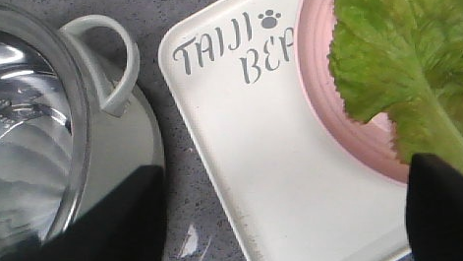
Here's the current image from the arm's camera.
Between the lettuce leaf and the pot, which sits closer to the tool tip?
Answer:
The lettuce leaf.
